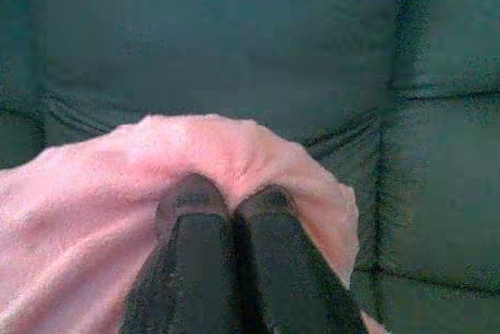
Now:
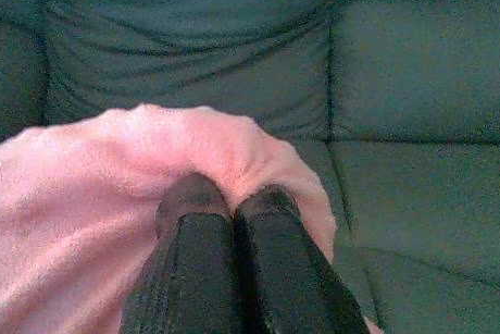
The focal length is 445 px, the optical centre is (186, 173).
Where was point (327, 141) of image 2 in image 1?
[371, 272]
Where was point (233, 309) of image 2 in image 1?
on the gripper
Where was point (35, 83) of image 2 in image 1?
hidden
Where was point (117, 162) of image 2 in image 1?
moved
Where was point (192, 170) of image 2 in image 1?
moved
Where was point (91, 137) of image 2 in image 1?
moved
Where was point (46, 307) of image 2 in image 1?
moved
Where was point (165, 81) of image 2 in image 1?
hidden
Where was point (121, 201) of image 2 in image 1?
moved
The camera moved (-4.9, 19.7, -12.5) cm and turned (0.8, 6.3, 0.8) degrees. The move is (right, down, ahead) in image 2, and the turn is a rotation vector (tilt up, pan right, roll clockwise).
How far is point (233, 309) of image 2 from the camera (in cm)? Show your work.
Same point in image 1: it moves with the camera, so can't triangulate
Estimated depth ≈ 6.0 cm
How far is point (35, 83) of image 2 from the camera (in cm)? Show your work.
Same point in image 1: hidden, so can't triangulate
Estimated depth ≈ 80.7 cm
